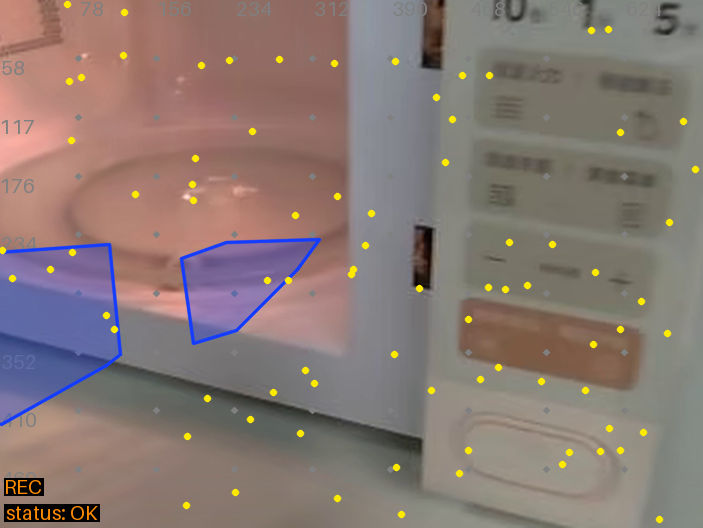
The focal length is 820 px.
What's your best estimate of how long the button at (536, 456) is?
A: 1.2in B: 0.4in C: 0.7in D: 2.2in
D
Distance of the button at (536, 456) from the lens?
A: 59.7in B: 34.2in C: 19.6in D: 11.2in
D
